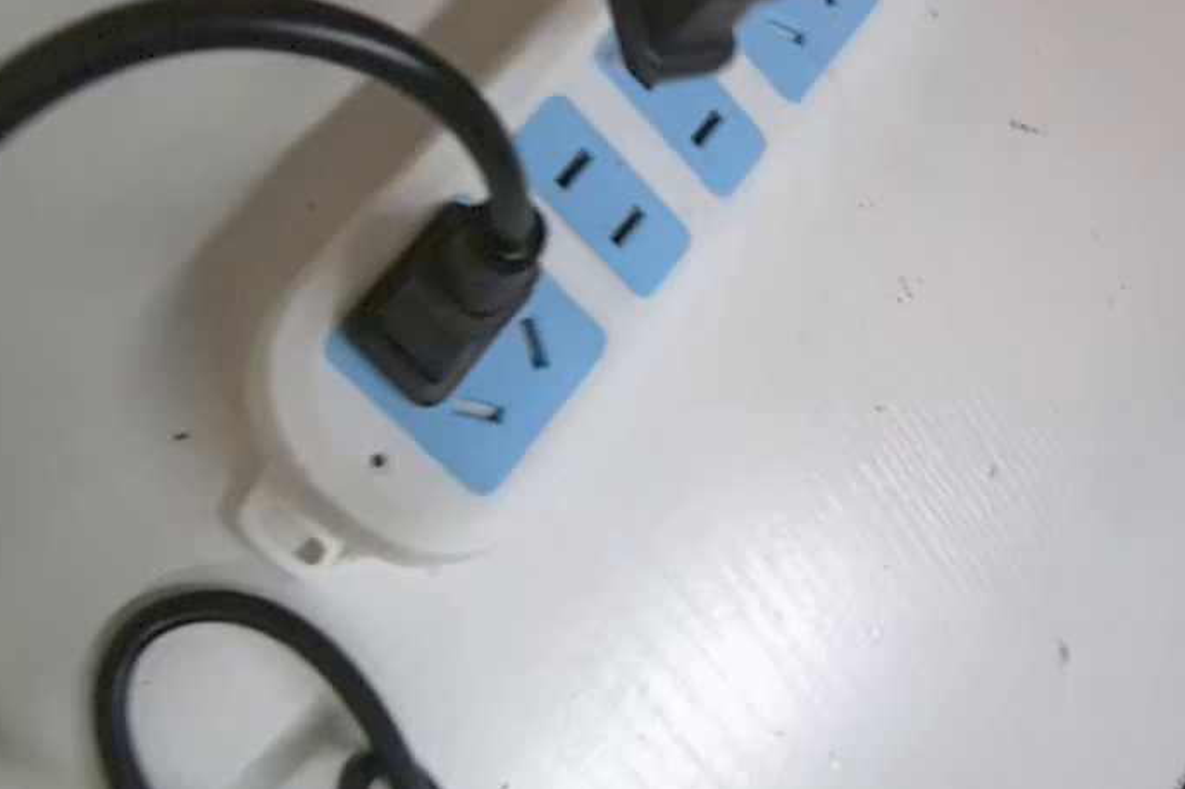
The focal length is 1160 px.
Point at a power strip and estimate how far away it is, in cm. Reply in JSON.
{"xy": [395, 483], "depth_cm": 17.2}
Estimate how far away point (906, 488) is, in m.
0.253
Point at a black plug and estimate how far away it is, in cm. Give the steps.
Position in the image: (453, 288)
Edge pixels: (381, 374), (500, 236)
Size in pixels = √((500 - 381)² + (374 - 236)²) = 182 px
Actual size ≈ 2.7 cm
Distance from the camera = focal length · actual size / size in pixels = 1160 · 2.7 / 182 = 17.2 cm
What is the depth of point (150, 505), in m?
0.182
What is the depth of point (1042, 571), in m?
0.269
